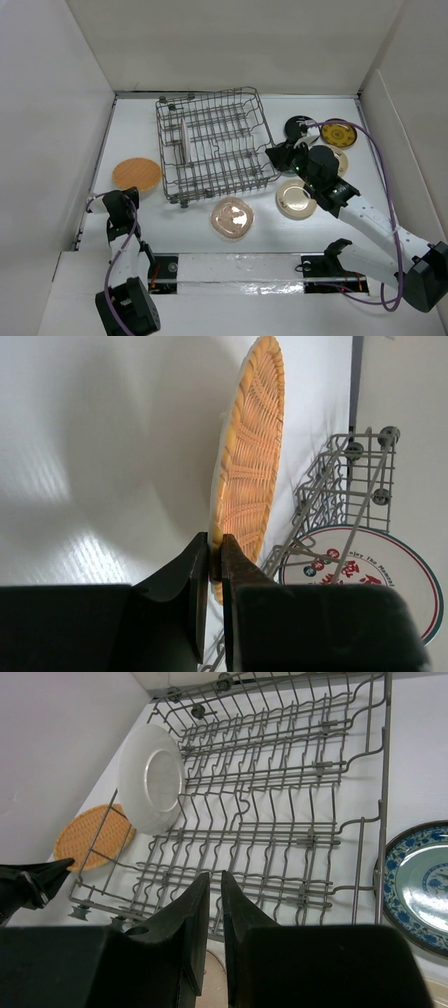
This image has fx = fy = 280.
**How far do I shift left or right to line up with the teal patterned plate near x=420, y=886? Use inches. Reply in plain English.**
Approximately 8.6 inches to the right.

**Would moving the gripper 5 inches in its pointing direction leave it still before the teal patterned plate near x=420, y=886? (Y/N)**
N

